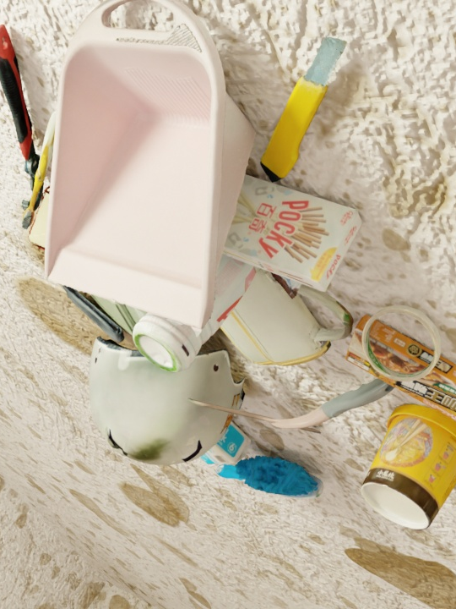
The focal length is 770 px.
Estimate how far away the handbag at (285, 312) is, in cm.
92.3
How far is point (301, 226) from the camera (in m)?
0.765
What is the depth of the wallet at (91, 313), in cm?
124.4
